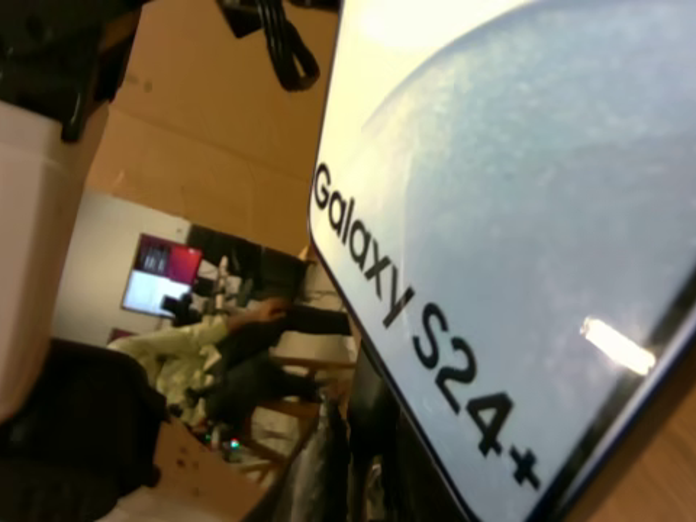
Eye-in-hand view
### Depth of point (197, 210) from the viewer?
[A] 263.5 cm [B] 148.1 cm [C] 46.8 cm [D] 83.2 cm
D

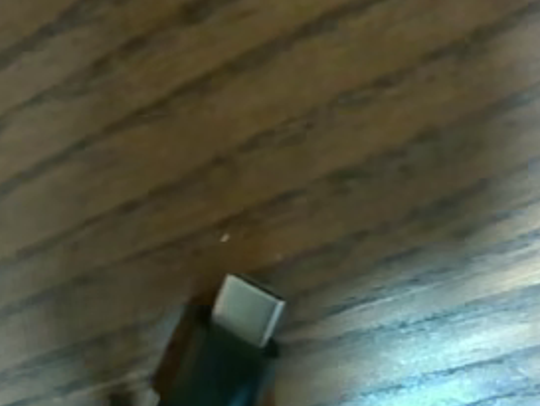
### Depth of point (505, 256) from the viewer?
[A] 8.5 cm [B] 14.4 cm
A

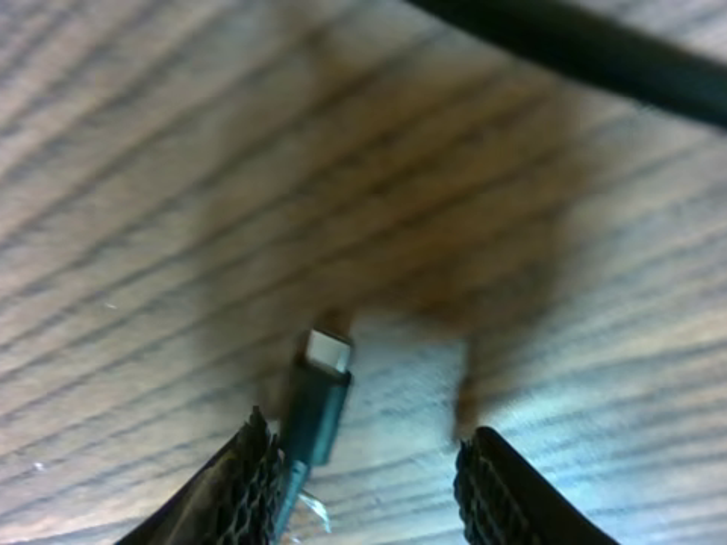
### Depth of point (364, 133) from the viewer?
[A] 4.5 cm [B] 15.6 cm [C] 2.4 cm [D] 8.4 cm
D

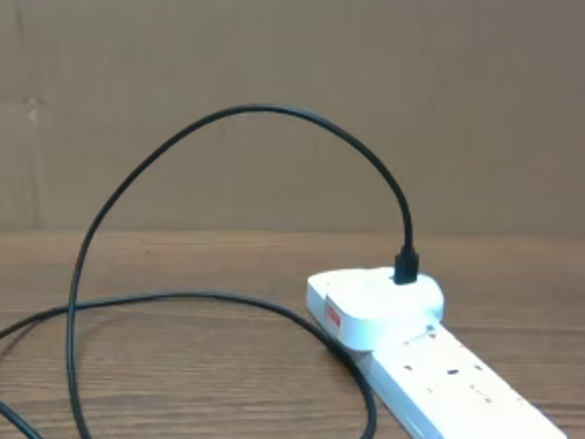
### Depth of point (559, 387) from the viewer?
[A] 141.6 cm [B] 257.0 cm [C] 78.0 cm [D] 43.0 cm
D

